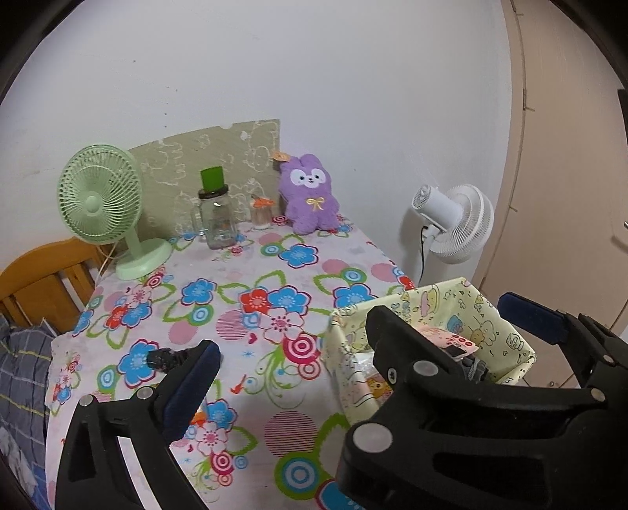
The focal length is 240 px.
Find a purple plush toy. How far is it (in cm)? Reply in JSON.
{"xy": [313, 208], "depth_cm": 55.9}
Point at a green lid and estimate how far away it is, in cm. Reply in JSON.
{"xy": [212, 177], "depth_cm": 45.4}
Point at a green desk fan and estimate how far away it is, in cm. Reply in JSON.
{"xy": [114, 213], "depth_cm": 33.0}
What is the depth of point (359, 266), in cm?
47.1
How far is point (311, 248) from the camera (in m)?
0.529
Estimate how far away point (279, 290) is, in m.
0.416
